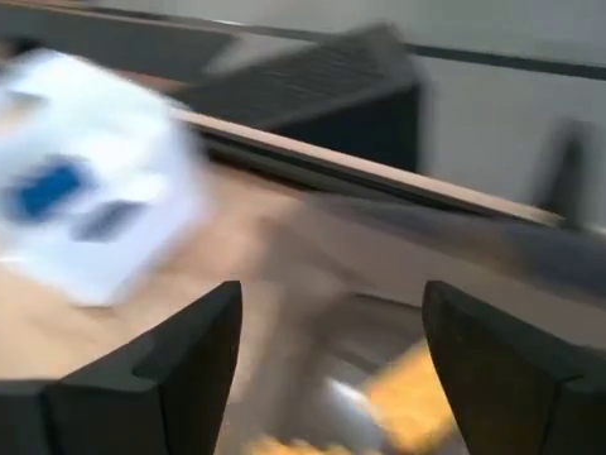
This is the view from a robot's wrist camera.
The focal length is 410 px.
Depth-wise, pixel (248, 325) or pixel (537, 216): which comes first? -> Pixel (537, 216) is nearer the lens.
Ranking pixel (230, 410) and pixel (552, 110) by distance from the camera, which comes out farther? -> Pixel (552, 110) is further.
What's the camera's distance to pixel (527, 238)? Report lengths in cm. -> Depth: 19.2 cm.
Pixel (466, 257) is how far from the camera? Report lengths in cm. -> Approximately 23.9 cm.
What's the range from the camera to pixel (453, 381)? Report lengths in cm. -> The camera is 8.9 cm from pixel (453, 381).
how far pixel (552, 110) from pixel (248, 325)
Report lengths in cm. -> About 162.2 cm apart.
Checking: how far is pixel (453, 381) from pixel (466, 257)? Report lengths in cm. -> Around 16.3 cm.
